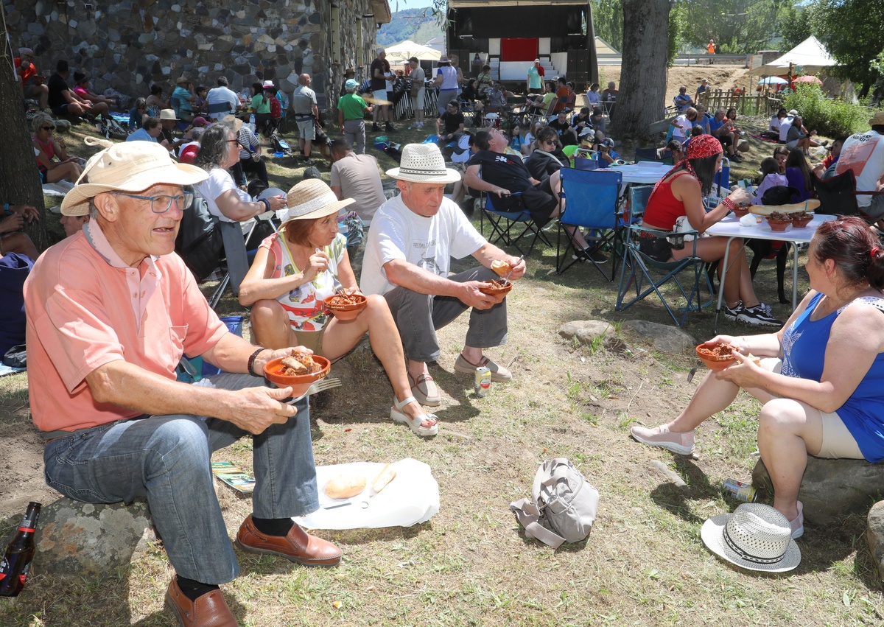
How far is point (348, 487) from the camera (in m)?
2.781
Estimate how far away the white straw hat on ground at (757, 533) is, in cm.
256.2
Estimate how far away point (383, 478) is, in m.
2.832
